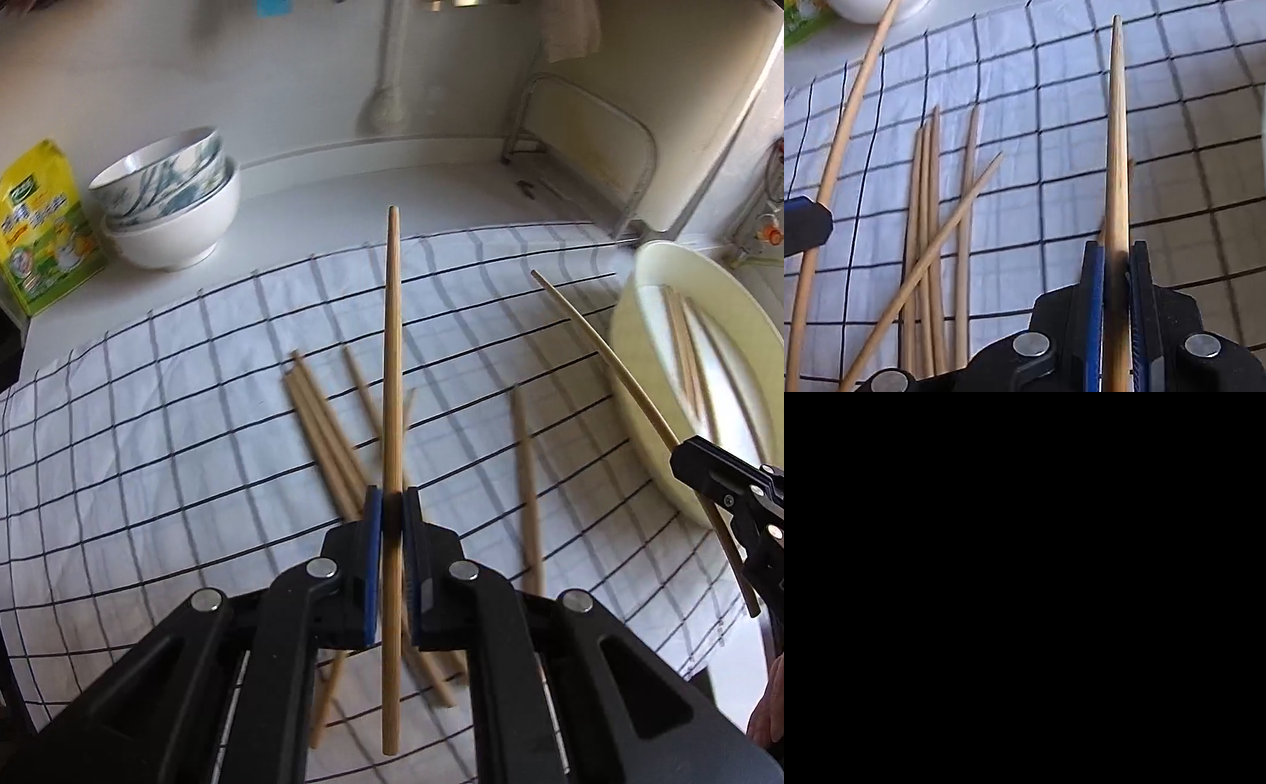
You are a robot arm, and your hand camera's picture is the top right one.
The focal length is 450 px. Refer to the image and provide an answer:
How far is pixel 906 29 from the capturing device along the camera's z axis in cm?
42.2

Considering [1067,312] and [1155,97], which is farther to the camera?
[1155,97]

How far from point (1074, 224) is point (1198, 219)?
0.223 feet

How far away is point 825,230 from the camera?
18.4cm

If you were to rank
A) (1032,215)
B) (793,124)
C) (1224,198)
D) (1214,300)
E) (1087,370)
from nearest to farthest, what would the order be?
(1087,370)
(1214,300)
(1224,198)
(1032,215)
(793,124)

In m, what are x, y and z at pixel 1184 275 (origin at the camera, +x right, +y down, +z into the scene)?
(0.078, 0.041, 0.212)

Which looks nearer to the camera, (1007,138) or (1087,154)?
(1087,154)

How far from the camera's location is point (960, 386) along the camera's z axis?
73mm

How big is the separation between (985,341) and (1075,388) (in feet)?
0.553

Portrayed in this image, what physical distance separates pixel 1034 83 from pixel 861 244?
0.549ft

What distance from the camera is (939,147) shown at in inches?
12.29

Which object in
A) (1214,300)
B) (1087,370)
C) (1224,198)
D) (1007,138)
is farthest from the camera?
(1007,138)

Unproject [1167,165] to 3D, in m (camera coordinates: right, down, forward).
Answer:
(0.081, -0.017, 0.244)

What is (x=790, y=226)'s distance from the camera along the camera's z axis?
0.165 metres

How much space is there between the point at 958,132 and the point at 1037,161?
0.071m

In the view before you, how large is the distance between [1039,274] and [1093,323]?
155 millimetres

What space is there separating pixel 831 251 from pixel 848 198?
4.4cm

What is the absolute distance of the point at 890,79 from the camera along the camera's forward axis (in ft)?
1.197

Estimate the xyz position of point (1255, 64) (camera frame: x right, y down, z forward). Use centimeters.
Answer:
(14.8, -8.5, 25.4)

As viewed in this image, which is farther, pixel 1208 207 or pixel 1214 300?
pixel 1208 207

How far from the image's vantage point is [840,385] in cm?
24.9

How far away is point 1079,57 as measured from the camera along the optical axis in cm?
30.7

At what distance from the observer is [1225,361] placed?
0.071m
